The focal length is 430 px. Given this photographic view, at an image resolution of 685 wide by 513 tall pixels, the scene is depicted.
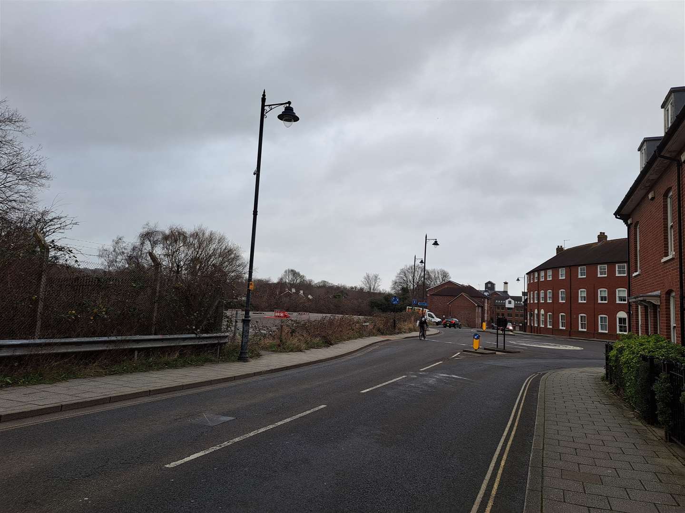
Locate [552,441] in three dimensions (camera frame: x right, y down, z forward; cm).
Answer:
(315, 279, 640)

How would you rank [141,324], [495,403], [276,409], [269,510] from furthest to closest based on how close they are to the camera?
[141,324], [495,403], [276,409], [269,510]

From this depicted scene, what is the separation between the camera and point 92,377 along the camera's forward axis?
356 inches

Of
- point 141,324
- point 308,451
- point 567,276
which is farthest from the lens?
point 567,276

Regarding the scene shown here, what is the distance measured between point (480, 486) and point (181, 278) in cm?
1026

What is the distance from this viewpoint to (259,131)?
1340 cm

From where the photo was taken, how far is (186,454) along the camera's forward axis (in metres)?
5.07

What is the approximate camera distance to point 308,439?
19.3ft

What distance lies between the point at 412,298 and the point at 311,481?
211ft

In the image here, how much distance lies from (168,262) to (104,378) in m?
4.27

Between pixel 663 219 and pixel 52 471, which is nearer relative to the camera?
pixel 52 471

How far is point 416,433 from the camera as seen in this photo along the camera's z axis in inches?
257

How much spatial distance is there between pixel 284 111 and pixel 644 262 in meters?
14.2

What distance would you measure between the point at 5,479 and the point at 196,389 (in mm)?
5056

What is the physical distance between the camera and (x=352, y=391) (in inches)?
379

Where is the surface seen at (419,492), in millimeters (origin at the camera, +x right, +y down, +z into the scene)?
(781, 2407, 4336)

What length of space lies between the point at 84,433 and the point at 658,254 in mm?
15864

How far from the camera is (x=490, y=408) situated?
346 inches

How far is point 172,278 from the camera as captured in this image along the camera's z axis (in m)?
12.3

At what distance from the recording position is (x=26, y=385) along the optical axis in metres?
7.87

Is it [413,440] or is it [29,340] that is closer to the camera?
[413,440]

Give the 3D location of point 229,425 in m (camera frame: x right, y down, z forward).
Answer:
(-1.70, 2.53, 6.38)

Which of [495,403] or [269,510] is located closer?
[269,510]
